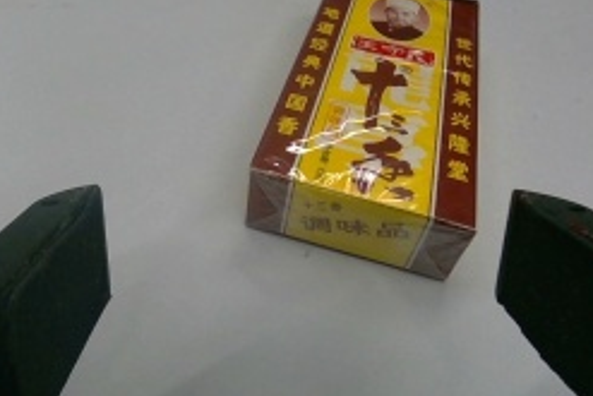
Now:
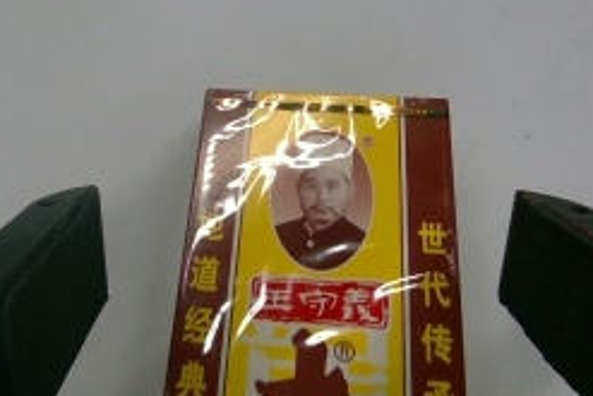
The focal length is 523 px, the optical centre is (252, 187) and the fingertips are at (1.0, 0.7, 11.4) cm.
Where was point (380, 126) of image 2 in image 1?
[437, 0]
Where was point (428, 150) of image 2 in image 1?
[465, 14]
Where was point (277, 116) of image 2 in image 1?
out of view
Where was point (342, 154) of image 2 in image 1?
[413, 5]
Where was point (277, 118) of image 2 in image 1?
out of view
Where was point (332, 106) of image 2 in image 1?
out of view
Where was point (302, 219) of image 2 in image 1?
[387, 21]
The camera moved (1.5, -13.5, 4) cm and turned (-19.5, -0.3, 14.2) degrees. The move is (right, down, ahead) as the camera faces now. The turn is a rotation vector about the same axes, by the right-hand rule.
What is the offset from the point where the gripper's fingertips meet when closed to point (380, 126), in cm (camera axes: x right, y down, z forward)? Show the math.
Match in image 1: (437, 0)
Lens distortion: small
Without the rotation = (437, 0) rotated by (19.5, 0.3, -14.2) degrees = (394, -293)
Shift in y = -293 - 126 = -419 px
Pixels from centre = -293 - 187 = -480 px
Depth = (focal length * move down - pixels from centre * move ahead) / shift = (523 * (-13.5) - (-480) * 4) / (-419) = (-7060.5 - (-1920)) / (-419) = -5140.5 / (-419) = 12.3 cm
Right of the camera = (x - centre x) * depth / focal length = (380 - 252) * 12.3 / 523 = 3.0 cm
Down from the camera = (y - centre y) * depth / focal length = (126 - 187) * 12.3 / 523 = -1.4 cm
Offset = (right, down, depth) - fingertips = (3.0, -1.4, 12.3) - (1.0, 0.7, 11.4) = (2.0, -2.1, 0.9) cm
Between the fingers? no
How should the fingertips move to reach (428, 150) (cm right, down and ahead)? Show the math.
Match in image 1: (465, 14)
Lens distortion: small
Without the rotation = (465, 14) rotated by (19.5, 0.3, -14.2) degrees = (431, -282)
Shift in y = -282 - 150 = -432 px
Pixels from centre = -282 - 187 = -469 px
Depth = (focal length * move down - pixels from centre * move ahead) / shift = (523 * (-13.5) - (-469) * 4) / (-432) = (-7060.5 - (-1876)) / (-432) = -5184.5 / (-432) = 12.0 cm
Right of the camera = (x - centre x) * depth / focal length = (428 - 252) * 12.0 / 523 = 4.0 cm
Down from the camera = (y - centre y) * depth / focal length = (150 - 187) * 12.0 / 523 = -0.8 cm
Offset = (right, down, depth) - fingertips = (4.0, -0.8, 12.0) - (1.0, 0.7, 11.4) = (3.0, -1.5, 0.6) cm
Between the fingers? maybe
